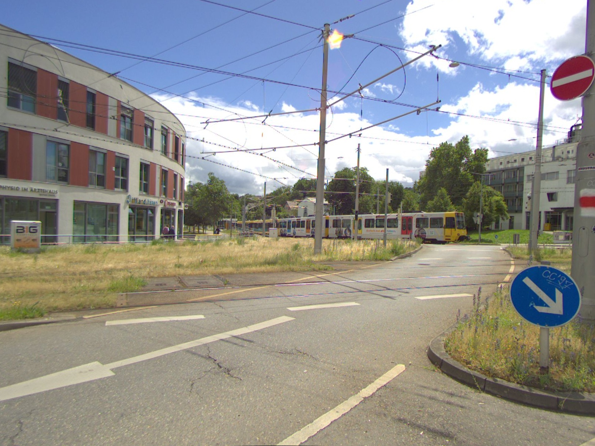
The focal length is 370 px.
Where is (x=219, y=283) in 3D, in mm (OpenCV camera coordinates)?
(-1920, 1428, 8983)

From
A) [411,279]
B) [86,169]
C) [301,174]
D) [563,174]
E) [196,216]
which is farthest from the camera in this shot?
[563,174]

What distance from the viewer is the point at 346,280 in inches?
384

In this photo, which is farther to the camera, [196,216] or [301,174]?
[196,216]

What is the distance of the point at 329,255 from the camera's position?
15.7 m

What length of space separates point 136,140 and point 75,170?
6987 millimetres

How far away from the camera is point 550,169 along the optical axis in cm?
6829

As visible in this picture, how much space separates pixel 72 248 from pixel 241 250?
789 centimetres

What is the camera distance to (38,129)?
74.1ft

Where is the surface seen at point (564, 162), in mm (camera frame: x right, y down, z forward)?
(46327, -10006, 65824)

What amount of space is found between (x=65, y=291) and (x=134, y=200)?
2528 centimetres

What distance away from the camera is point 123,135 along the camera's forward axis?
29.3 metres

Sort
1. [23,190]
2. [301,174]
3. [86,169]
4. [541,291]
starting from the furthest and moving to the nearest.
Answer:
1. [301,174]
2. [86,169]
3. [23,190]
4. [541,291]

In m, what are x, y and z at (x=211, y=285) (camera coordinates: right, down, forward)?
(-2.00, 1.40, 8.41)

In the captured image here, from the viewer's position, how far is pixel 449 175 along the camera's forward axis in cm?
7717

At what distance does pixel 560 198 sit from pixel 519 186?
16306 mm

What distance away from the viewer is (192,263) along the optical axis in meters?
12.5

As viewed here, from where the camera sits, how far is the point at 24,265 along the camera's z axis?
11.4 meters

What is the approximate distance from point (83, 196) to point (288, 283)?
74.0ft

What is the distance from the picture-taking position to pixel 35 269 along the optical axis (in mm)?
10367

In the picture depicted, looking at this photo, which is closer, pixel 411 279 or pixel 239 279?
pixel 239 279

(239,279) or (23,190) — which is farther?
(23,190)

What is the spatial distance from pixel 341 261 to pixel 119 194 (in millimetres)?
21997
